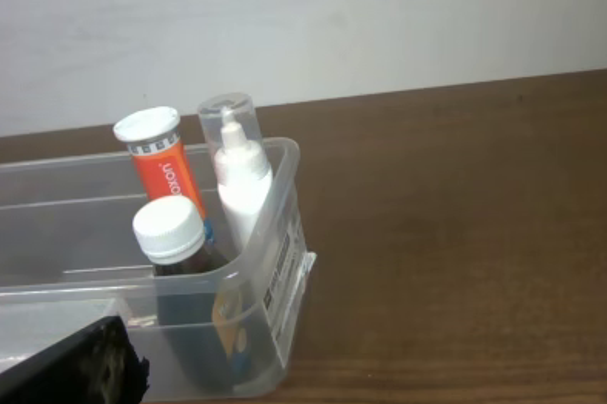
Input: how far ahead along the gripper direction is the bottle seen at column 242, row 167
Answer in inches.
Output: 7.0 inches
Input: Relative to the gripper, how far over to the left or right is the bottle seen at column 242, row 167, in inches?
Output: 2.8 inches to the left
Input: From fingertips to the white cap seen at column 167, row 222, what's the distance, in inches?
Output: 6.6 inches
Input: Relative to the hand, does the container seen at column 23, row 224 fall on the left or right?
Output: left
Input: Robot, how far forward along the tool axis is the container seen at column 23, row 224 from your fingertips, in inches?
Output: 9.9 inches
